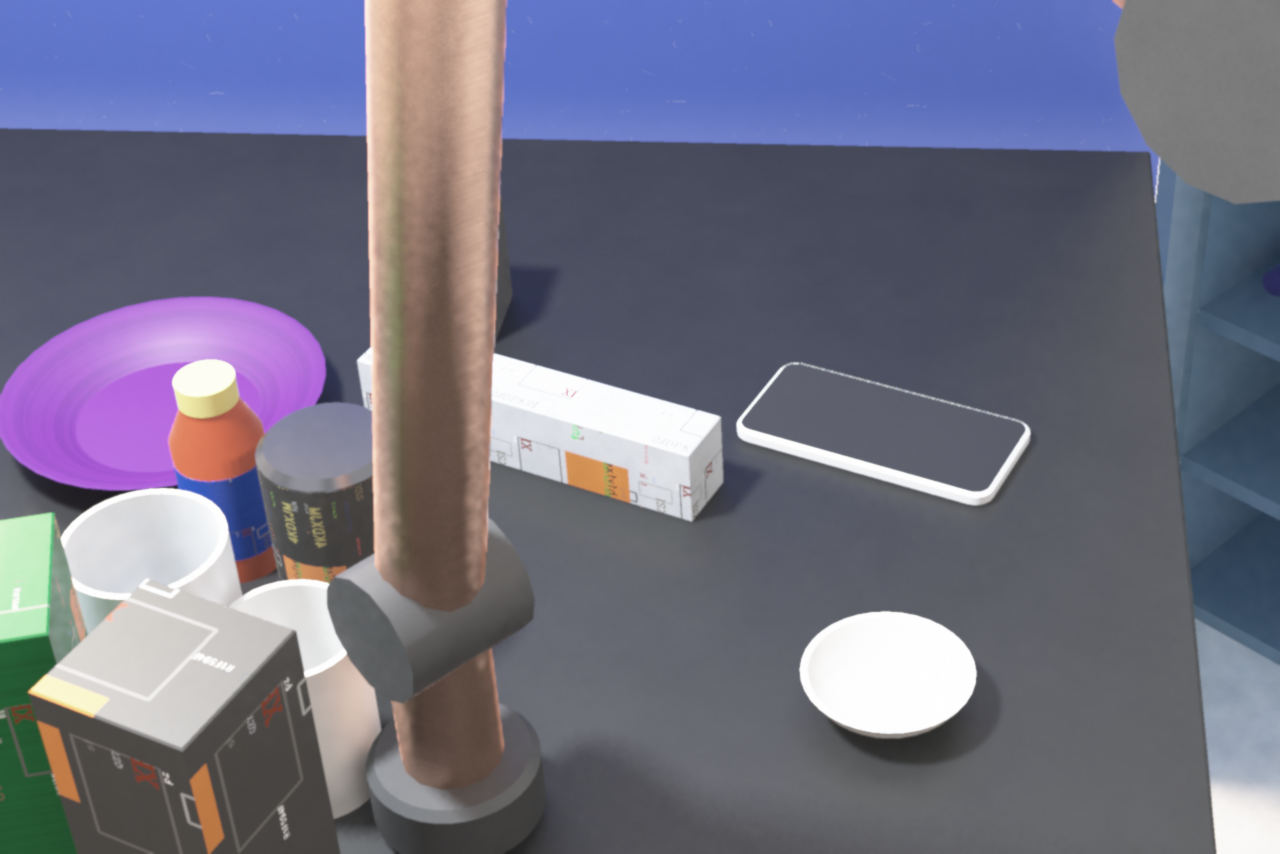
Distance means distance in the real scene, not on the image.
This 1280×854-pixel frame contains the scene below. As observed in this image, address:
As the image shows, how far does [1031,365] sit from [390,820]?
1.572 feet

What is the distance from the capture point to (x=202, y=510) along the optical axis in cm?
100.0

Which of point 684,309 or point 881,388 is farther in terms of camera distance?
point 684,309

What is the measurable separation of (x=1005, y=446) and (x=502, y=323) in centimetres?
31.4

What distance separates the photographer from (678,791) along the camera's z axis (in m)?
1.00

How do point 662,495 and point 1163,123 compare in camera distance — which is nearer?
point 1163,123

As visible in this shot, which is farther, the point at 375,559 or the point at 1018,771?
the point at 1018,771

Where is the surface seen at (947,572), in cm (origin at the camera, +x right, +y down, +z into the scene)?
(15.4, 7.3, 110.5)

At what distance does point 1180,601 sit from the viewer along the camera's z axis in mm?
1079

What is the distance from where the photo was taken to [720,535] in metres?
1.14

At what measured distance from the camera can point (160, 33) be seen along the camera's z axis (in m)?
1.51

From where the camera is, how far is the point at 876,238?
1355 mm

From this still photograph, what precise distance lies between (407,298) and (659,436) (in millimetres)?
375

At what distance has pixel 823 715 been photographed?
1029mm

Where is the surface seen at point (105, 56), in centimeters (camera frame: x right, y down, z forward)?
(-37.1, -25.7, 153.2)

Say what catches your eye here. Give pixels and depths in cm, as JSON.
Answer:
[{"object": "bowl", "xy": [888, 674], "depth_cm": 104.3}, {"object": "phone", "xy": [885, 433], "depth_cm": 118.5}]

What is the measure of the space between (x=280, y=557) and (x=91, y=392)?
281mm

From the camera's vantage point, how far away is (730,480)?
117.3 cm
